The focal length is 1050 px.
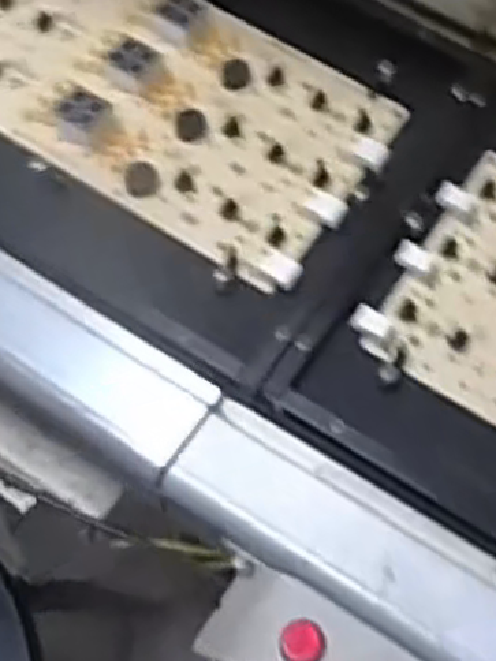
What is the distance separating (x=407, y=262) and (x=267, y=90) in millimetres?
127

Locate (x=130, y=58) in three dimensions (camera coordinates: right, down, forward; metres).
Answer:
(-0.061, -0.141, 0.539)

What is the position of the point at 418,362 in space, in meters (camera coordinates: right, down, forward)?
(0.079, 0.015, 0.485)

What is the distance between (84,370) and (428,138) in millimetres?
211

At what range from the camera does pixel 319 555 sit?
0.444 m

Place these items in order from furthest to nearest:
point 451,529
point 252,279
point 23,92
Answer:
point 23,92
point 252,279
point 451,529

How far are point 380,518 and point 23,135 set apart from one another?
0.263m

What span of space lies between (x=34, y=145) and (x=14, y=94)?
3.7 centimetres

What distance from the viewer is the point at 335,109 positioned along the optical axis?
545 millimetres

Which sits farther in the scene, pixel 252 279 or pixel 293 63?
pixel 293 63

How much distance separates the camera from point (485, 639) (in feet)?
1.400

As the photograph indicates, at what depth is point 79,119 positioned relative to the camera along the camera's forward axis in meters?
0.524

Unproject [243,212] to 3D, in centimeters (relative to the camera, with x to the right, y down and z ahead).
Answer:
(-0.2, -5.9, 51.9)

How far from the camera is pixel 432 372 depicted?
19.08 inches

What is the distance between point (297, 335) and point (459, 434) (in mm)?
86

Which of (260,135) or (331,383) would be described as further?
(260,135)

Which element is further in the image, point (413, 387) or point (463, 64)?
point (463, 64)

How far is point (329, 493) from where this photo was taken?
17.91 inches

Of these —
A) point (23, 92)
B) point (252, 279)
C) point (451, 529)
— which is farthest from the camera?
point (23, 92)

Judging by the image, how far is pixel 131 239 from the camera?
51.7 cm

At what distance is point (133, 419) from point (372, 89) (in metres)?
0.215

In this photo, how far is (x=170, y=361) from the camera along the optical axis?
482 mm

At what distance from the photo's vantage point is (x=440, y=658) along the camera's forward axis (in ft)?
1.395
